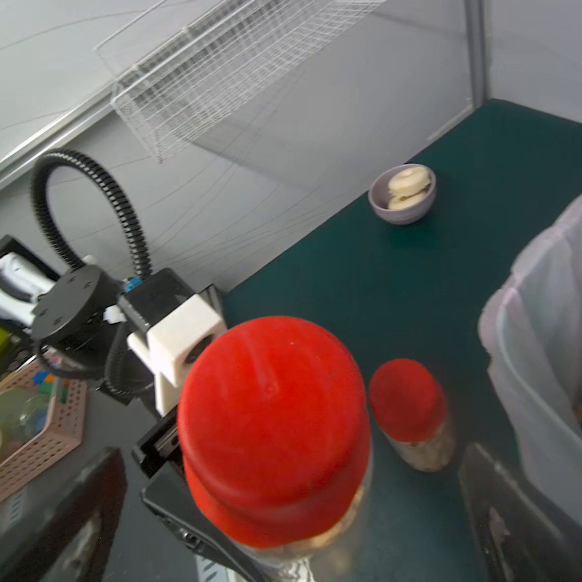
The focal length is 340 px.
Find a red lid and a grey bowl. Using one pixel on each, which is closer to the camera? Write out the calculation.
Red lid: at (241, 462), depth ~ 10.1 cm
Grey bowl: at (405, 216), depth ~ 61.2 cm
Compare the depths: 10.1 < 61.2
Closer: red lid
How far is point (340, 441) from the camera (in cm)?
10.3
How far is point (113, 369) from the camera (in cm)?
23.4
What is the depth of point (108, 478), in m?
0.088
